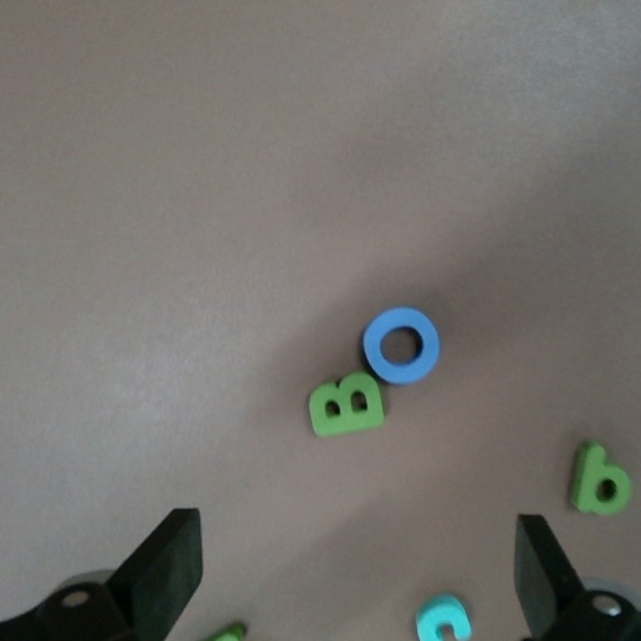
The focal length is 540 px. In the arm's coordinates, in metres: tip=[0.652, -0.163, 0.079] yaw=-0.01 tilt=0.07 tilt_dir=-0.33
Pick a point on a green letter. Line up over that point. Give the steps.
Green letter: pixel (335, 410)
Spot straight below the gripper: (357, 453)
Gap right in the picture: about -0.009 m
Gap up in the picture: about 0.021 m
Picture right, in the arm's axes = (cos(yaw), sin(yaw)) = (cos(-0.01), sin(-0.01)) = (1.000, -0.010)
Picture up, in the arm's axes = (-sin(yaw), cos(yaw)) = (0.010, 1.000)
Move = gap right * picture right + gap up * picture up = -0.009 * (1.000, -0.010) + 0.021 * (0.010, 1.000) = (-0.009, 0.021) m
New position = tip + move = (0.652, -0.163) + (-0.009, 0.021) = (0.643, -0.142) m
Distance to move = sqrt((-0.009)^2 + 0.021^2) = 0.023 m
Lined up before moving (within 0.02 m)? 0.023 >= 0.02, so no
